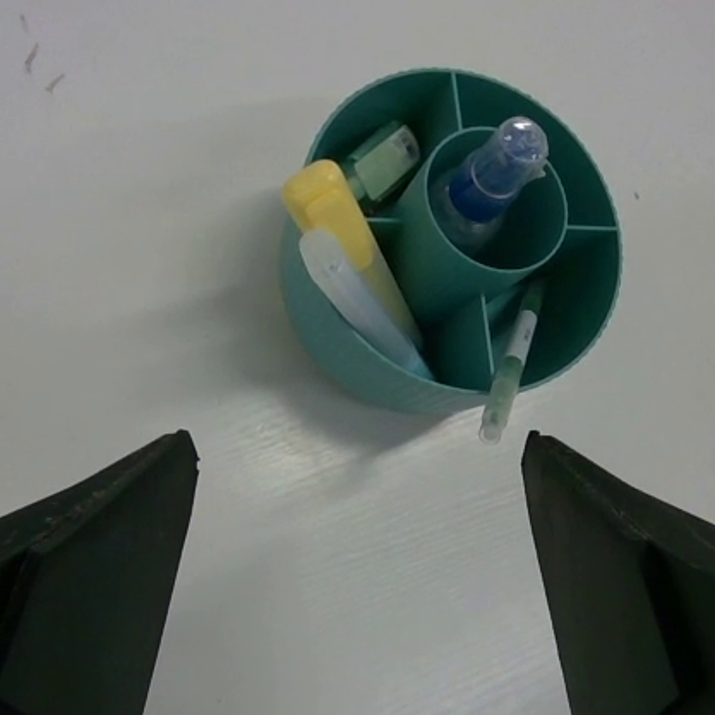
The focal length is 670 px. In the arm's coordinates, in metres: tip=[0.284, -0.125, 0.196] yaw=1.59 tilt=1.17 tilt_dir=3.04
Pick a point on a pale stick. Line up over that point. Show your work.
Pale stick: at (355, 306)
Going straight down, the gripper lands at: (260, 511)
Error right in the image ≈ 0.020 m
Error up in the image ≈ 0.069 m
Image right, in the arm's axes = (cos(yaw), sin(yaw)) = (cos(1.59), sin(1.59)) = (-0.019, 1.000)
Image up, in the arm's axes = (-sin(yaw), cos(yaw)) = (-1.000, -0.019)
Move = error right × image right + error up × image up = 0.020 × (-0.019, 1.000) + 0.069 × (-1.000, -0.019) = (-0.069, 0.019) m
New position = tip + move = (0.284, -0.125) + (-0.069, 0.019) = (0.215, -0.106) m
Length of the move = √((-0.069)² + 0.019²) = 0.072 m
Lined up before moving (within 0.02 m)? 0.072 ≥ 0.02, so no
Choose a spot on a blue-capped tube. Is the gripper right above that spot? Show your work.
Blue-capped tube: at (501, 168)
Going straight down, the gripper lands at: (260, 511)
Error right in the image ≈ 0.060 m
Error up in the image ≈ 0.105 m
Image right, in the arm's axes = (cos(yaw), sin(yaw)) = (cos(1.59), sin(1.59)) = (-0.019, 1.000)
Image up, in the arm's axes = (-sin(yaw), cos(yaw)) = (-1.000, -0.019)
Move = error right × image right + error up × image up = 0.060 × (-0.019, 1.000) + 0.105 × (-1.000, -0.019) = (-0.106, 0.058) m
New position = tip + move = (0.284, -0.125) + (-0.106, 0.058) = (0.178, -0.067) m
Length of the move = √((-0.106)² + 0.058²) = 0.121 m
Lined up (within 0.02 m)? 0.121 ≥ 0.02, so no
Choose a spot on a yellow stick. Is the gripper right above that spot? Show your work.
Yellow stick: at (326, 220)
Going straight down, the gripper lands at: (260, 511)
Error right in the image ≈ 0.007 m
Error up in the image ≈ 0.096 m
Image right, in the arm's axes = (cos(yaw), sin(yaw)) = (cos(1.59), sin(1.59)) = (-0.019, 1.000)
Image up, in the arm's axes = (-sin(yaw), cos(yaw)) = (-1.000, -0.019)
Move = error right × image right + error up × image up = 0.007 × (-0.019, 1.000) + 0.096 × (-1.000, -0.019) = (-0.096, 0.005) m
New position = tip + move = (0.284, -0.125) + (-0.096, 0.005) = (0.188, -0.120) m
Length of the move = √((-0.096)² + 0.005²) = 0.096 m
Lined up (within 0.02 m)? 0.096 ≥ 0.02, so no
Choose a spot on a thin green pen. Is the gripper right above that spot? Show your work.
Thin green pen: at (513, 357)
Going straight down, the gripper lands at: (260, 511)
Error right in the image ≈ 0.091 m
Error up in the image ≈ 0.057 m
Image right, in the arm's axes = (cos(yaw), sin(yaw)) = (cos(1.59), sin(1.59)) = (-0.019, 1.000)
Image up, in the arm's axes = (-sin(yaw), cos(yaw)) = (-1.000, -0.019)
Move = error right × image right + error up × image up = 0.091 × (-0.019, 1.000) + 0.057 × (-1.000, -0.019) = (-0.059, 0.090) m
New position = tip + move = (0.284, -0.125) + (-0.059, 0.090) = (0.225, -0.035) m
Length of the move = √((-0.059)² + 0.090²) = 0.108 m
Lined up (within 0.02 m)? 0.108 ≥ 0.02, so no
